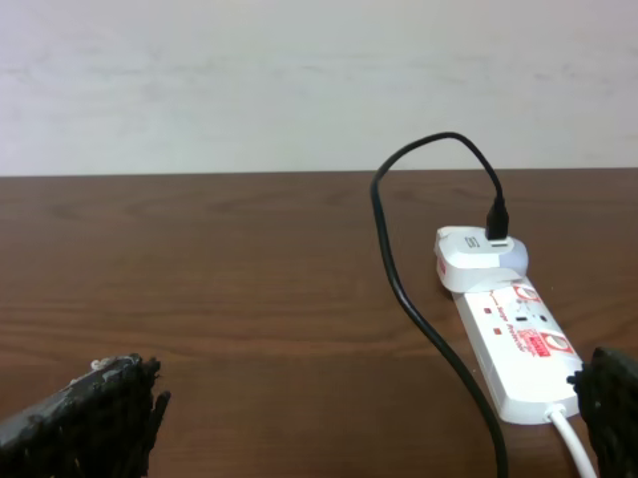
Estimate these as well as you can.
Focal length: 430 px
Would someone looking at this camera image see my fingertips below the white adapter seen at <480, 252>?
yes
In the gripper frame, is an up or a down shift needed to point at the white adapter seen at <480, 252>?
down
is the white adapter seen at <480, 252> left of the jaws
no
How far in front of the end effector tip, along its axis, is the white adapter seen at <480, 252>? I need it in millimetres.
234 mm
